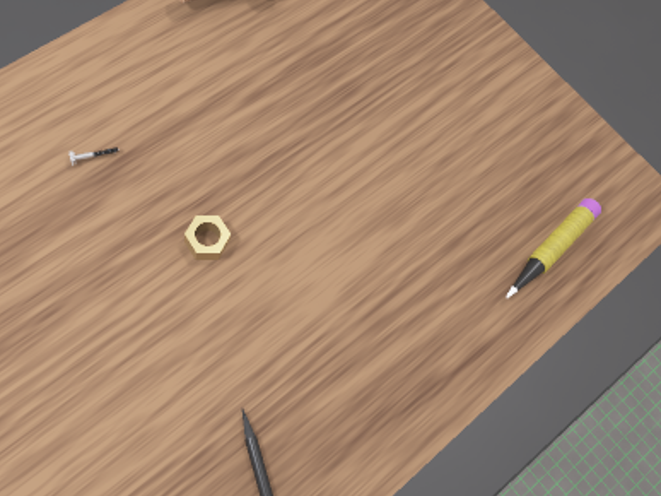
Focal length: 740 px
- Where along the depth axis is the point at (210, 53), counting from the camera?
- 0.536m.
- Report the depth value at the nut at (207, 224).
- 0.477m.
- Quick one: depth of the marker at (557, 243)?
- 0.520m.
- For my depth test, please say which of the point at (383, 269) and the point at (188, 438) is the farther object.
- The point at (383, 269).
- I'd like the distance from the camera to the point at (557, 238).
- 0.522m.
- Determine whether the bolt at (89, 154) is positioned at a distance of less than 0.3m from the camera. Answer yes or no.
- No.
